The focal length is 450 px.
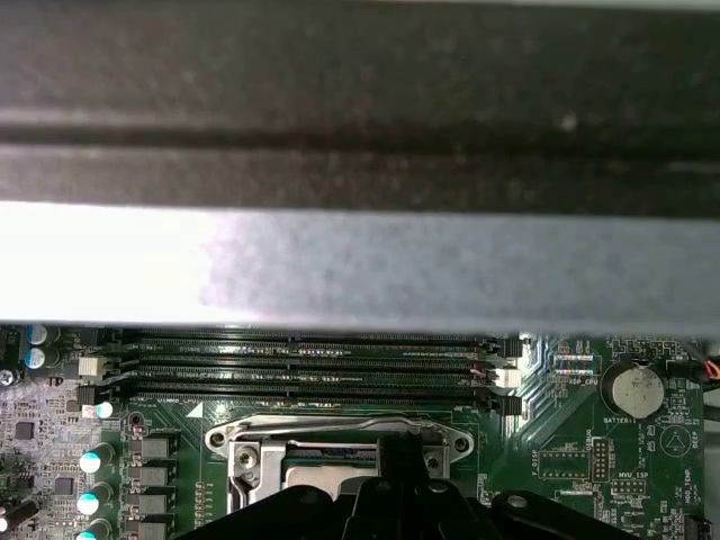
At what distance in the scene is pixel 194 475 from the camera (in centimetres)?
17.0

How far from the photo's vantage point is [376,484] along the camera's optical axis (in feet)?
0.364

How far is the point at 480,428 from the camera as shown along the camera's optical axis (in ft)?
0.565

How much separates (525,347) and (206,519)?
0.139m

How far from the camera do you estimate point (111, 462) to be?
0.170 m

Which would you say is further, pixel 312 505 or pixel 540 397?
pixel 540 397

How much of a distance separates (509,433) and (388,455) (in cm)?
6.2

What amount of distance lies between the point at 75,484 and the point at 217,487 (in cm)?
5.5

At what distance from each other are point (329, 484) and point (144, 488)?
0.233 ft

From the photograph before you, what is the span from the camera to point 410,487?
11.5cm

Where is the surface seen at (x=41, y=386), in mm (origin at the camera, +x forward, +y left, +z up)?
(171, 123, -42)

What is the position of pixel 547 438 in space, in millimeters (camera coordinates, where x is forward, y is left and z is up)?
(172, -74, -62)

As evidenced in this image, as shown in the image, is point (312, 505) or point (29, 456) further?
point (29, 456)

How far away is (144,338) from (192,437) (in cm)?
4.2

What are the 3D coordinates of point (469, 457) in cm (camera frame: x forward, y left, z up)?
(17.2, -4.3, -6.9)

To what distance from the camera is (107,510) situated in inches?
6.66

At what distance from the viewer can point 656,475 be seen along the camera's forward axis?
172 millimetres

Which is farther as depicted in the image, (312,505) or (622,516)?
(622,516)

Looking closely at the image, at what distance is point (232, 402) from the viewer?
171mm

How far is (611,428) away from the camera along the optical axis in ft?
0.566

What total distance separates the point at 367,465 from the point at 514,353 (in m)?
0.068
